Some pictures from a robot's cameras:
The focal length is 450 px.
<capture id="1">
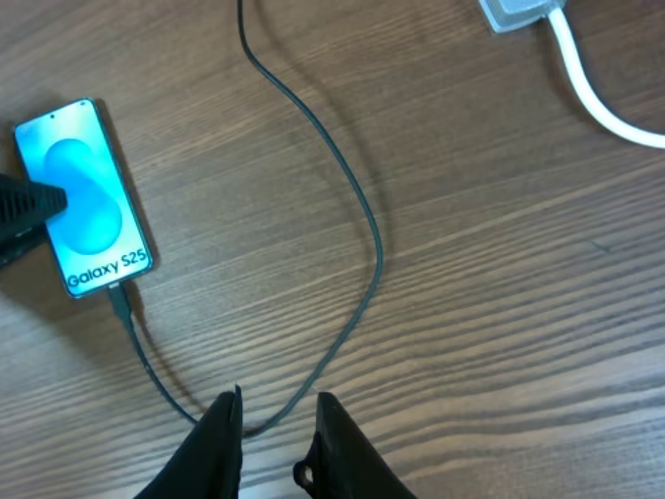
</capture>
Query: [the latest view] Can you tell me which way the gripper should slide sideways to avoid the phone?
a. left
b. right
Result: b. right
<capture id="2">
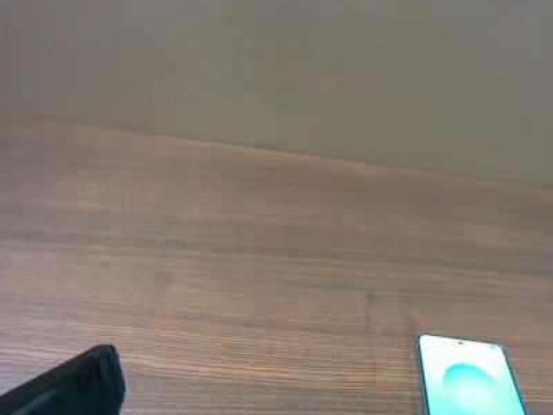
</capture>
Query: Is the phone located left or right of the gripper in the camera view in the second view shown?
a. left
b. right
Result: b. right
